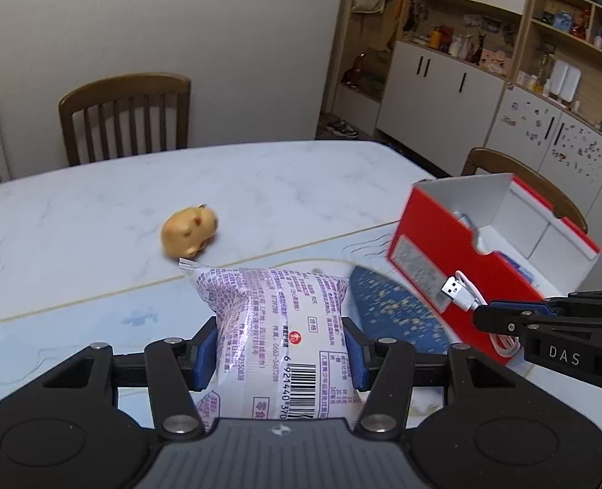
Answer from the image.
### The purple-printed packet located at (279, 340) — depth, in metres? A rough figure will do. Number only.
0.11

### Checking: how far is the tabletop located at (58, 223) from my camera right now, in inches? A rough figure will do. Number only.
14

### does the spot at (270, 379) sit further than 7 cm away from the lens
yes

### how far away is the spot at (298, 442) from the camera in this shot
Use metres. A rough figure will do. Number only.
0.05

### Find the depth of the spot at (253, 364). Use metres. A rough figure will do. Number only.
0.11

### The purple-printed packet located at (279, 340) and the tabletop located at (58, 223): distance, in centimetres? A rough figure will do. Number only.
41

